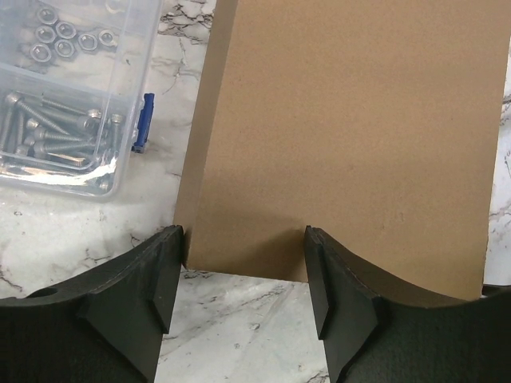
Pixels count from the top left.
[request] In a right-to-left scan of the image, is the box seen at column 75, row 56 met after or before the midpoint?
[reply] after
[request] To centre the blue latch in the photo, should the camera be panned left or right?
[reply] left
